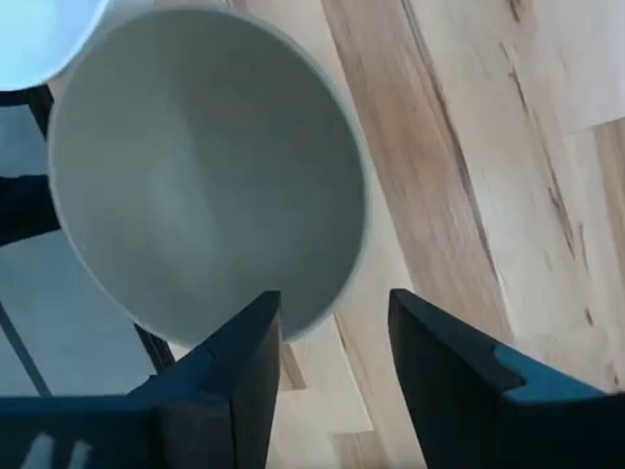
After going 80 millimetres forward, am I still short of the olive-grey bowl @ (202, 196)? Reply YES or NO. YES
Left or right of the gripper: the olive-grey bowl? I'd say left.
